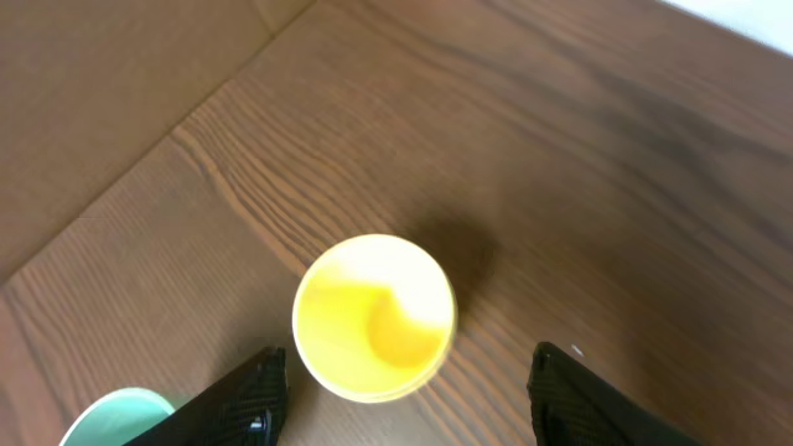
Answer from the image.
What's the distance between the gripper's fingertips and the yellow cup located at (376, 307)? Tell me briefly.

Around 173 mm, I'd say.

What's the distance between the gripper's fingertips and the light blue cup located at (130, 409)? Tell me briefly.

Around 190 mm, I'd say.

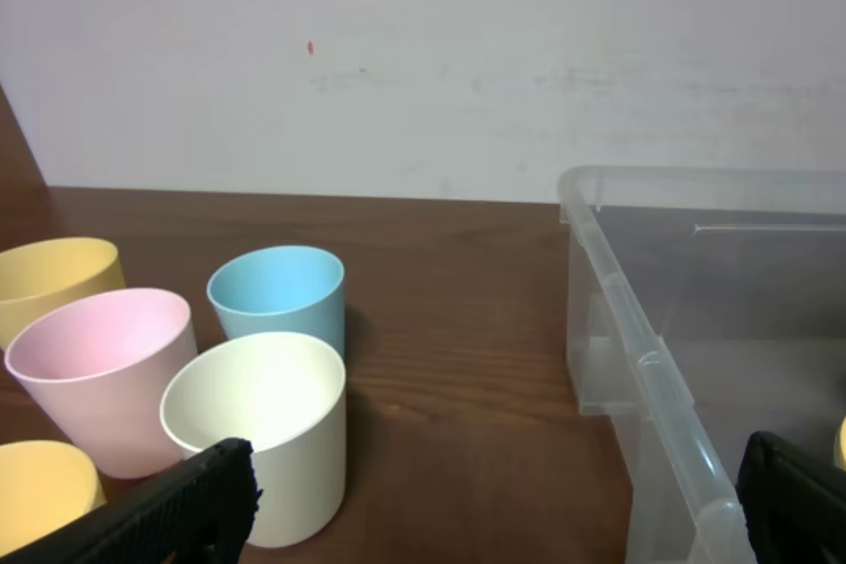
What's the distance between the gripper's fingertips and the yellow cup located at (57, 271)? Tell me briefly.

Around 365 mm, I'd say.

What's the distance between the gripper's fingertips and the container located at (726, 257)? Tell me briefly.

Around 313 mm, I'd say.

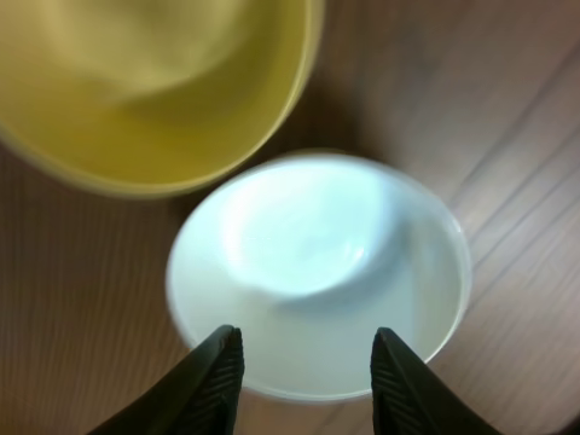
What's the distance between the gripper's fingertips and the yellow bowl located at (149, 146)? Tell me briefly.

Around 110 mm, I'd say.

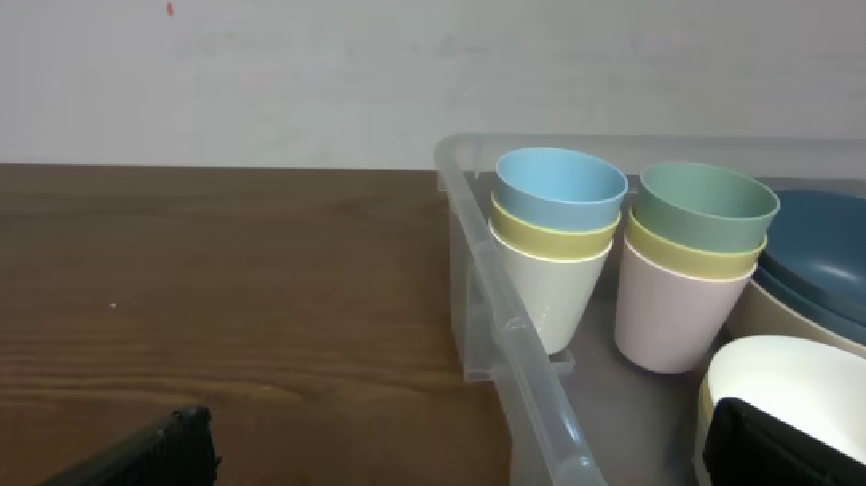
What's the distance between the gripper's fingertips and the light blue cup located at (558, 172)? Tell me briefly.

Around 254 mm, I'd say.

